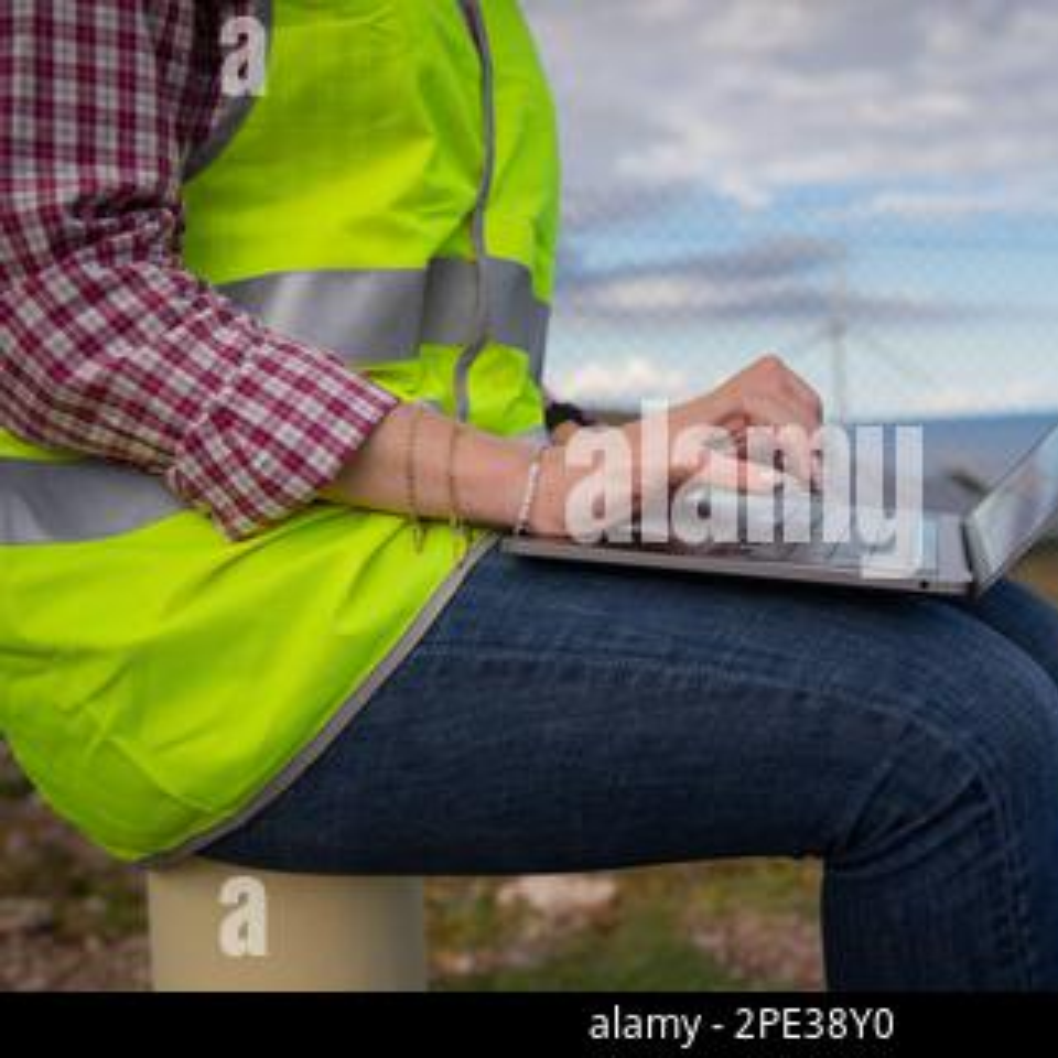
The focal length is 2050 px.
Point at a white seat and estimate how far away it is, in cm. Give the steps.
Pixel: (282, 930)
Edges: (150, 924), (421, 937)
Size in pixels = sqrt((421 - 150)**2 + (937 - 924)**2) = 271 px
Actual size ~ 14.1 cm
Distance = focal length * actual size / size in pixels = 2050 * 14.1 / 271 = 106.7 cm
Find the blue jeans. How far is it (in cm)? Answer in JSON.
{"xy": [729, 758], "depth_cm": 88.2}
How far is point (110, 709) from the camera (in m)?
0.926
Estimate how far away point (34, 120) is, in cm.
88.2
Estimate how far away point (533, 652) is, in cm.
89.3
